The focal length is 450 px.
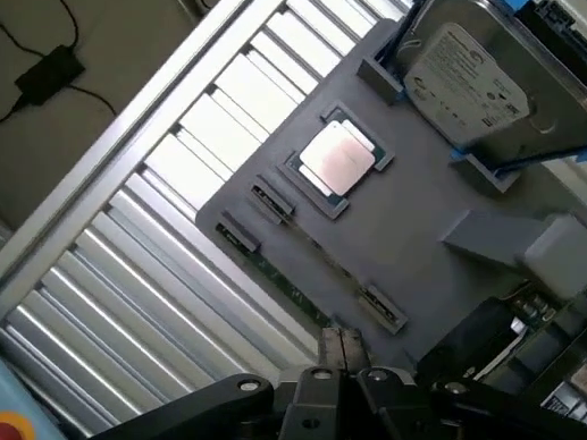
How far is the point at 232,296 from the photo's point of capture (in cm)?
34.1

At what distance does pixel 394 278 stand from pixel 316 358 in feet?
0.280

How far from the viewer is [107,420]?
350 mm

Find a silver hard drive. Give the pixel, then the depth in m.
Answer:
[499,74], 0.203 m

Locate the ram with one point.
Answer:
(290,287)

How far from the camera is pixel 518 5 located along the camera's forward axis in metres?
0.165

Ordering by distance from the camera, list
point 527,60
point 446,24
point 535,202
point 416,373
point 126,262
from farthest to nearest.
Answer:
point 126,262 → point 535,202 → point 416,373 → point 446,24 → point 527,60

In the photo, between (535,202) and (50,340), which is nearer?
(535,202)

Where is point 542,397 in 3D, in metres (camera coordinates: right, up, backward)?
(0.180, -0.128, -0.317)

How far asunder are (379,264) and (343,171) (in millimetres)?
74

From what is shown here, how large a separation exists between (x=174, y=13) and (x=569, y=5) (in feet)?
3.531

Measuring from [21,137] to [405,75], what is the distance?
1252 mm

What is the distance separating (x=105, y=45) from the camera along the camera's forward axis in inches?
47.14

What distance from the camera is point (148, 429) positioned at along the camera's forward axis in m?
0.086

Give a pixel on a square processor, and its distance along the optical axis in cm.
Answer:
[336,158], 31.0 cm

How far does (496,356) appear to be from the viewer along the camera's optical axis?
0.828ft

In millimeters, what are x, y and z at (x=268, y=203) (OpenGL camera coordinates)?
(-17, 11, -302)

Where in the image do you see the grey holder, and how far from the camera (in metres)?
(419, 221), 0.324 metres

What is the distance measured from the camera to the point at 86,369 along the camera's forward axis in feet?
1.144

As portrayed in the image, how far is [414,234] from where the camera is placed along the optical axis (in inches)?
12.76

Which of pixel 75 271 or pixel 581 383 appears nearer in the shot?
pixel 581 383
